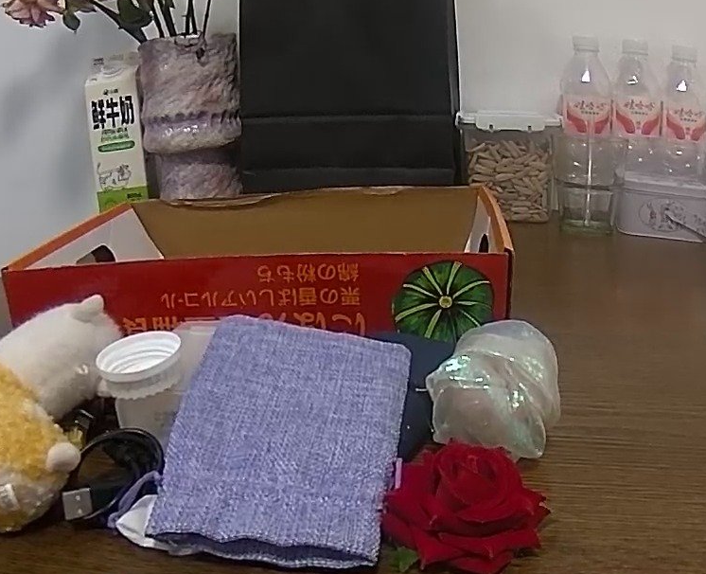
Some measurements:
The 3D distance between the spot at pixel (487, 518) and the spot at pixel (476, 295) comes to 0.187 meters.
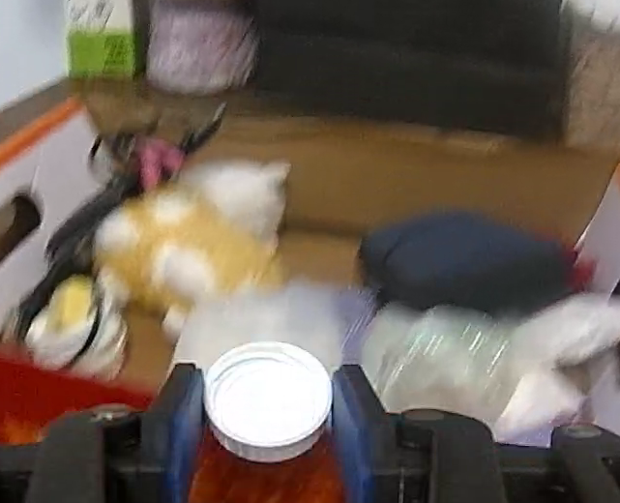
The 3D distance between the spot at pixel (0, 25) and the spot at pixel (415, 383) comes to 0.811 meters.
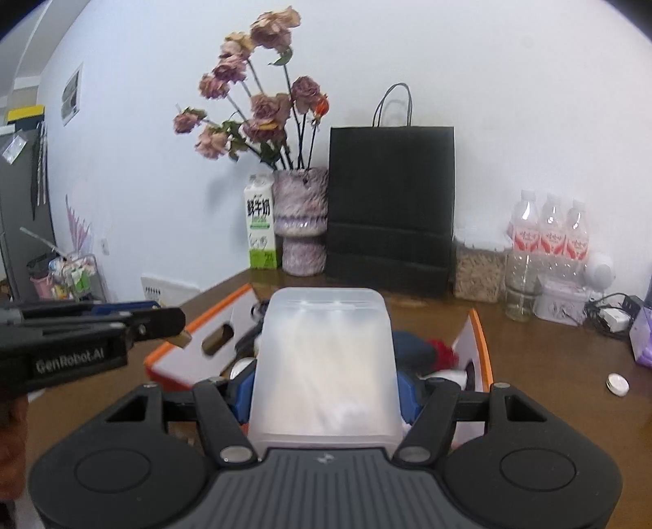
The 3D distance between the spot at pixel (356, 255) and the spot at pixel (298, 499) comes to 0.584 meters.
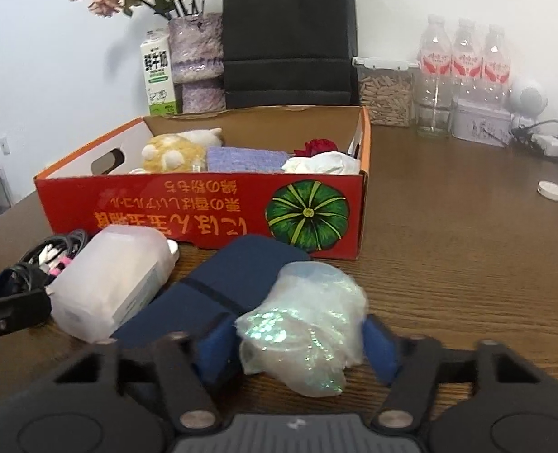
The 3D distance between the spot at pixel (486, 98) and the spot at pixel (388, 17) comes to 0.252 meters.
